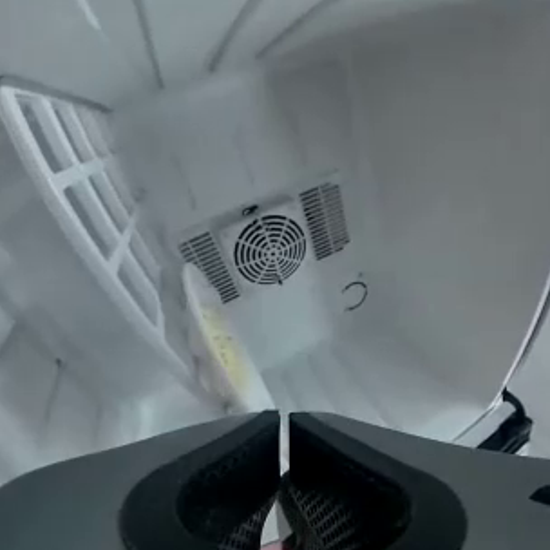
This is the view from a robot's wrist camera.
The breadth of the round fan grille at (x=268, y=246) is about 8cm.
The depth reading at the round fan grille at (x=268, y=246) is 29cm.
